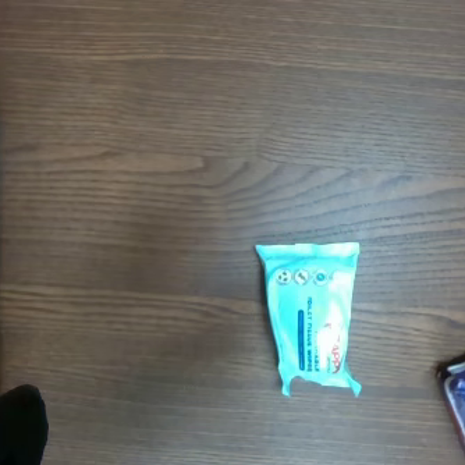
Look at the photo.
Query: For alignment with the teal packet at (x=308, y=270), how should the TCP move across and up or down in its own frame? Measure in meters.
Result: right 0.027, down 0.107
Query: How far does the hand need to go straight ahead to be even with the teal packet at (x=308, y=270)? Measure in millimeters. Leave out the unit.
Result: 261
